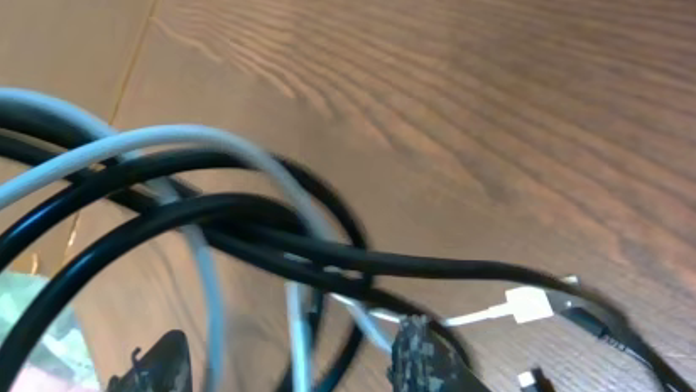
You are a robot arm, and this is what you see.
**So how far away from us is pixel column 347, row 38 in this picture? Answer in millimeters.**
Approximately 464 mm.

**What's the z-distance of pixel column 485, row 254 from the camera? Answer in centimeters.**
Approximately 33.1 cm.

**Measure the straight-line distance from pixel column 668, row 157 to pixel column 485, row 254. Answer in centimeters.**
Approximately 10.3 cm.

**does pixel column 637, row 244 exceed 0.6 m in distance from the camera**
No.

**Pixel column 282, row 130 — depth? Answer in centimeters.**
Approximately 50.2 cm.

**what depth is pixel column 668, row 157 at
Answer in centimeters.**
Approximately 27.4 cm.

